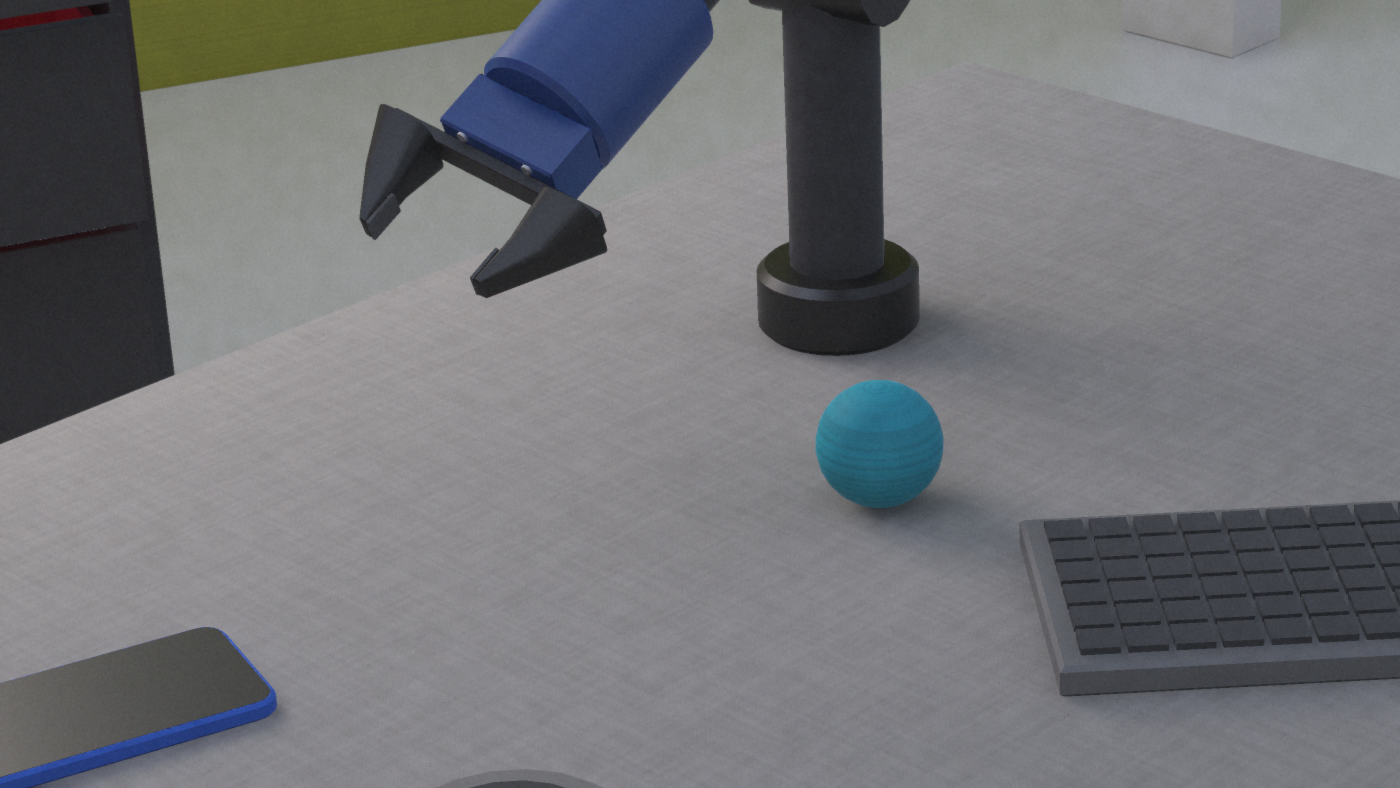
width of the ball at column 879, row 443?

0.2ft.

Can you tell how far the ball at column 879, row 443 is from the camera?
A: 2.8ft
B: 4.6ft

B

